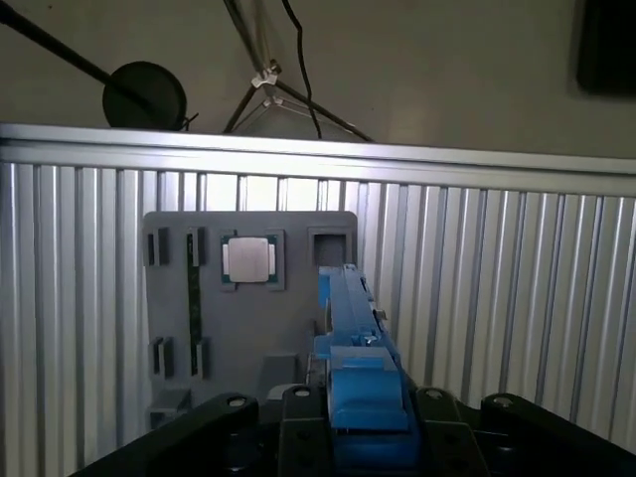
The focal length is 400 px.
- How much farther from the camera is pixel <255, 83> than the chip near <250, 260>, in millimeters? Tell me briefly.
- The extra depth of pixel <255, 83> over the chip near <250, 260> is 449 mm.
- How much farther from the camera is pixel <190, 125> than pixel <512, 217>, in millimeters? Tell me briefly.
- The extra depth of pixel <190, 125> over pixel <512, 217> is 775 mm.
- What's the camera depth reading for pixel <121, 272>, in millimeters? Tell me briefly.
- The camera is separated from pixel <121, 272> by 382 mm.
- Please estimate how far pixel <22, 393> lies from the chip near <250, 260>. [millimeters] Tell me briefly.
- Between pixel <22, 393> and the chip near <250, 260>, the distance is 264 mm.
- the depth at pixel <309, 212>, in millimeters? Tell me briefly.
- Pixel <309, 212> has a depth from the camera of 370 mm.
- I'd like the distance from the camera to pixel <22, 393>. [millimeters] Tell me briefly.
- Seen from the camera, pixel <22, 393> lies at a depth of 383 mm.
- What's the depth of pixel <62, 177> in this frame, in millimeters? Tell me briefly.
- The camera is separated from pixel <62, 177> by 375 mm.
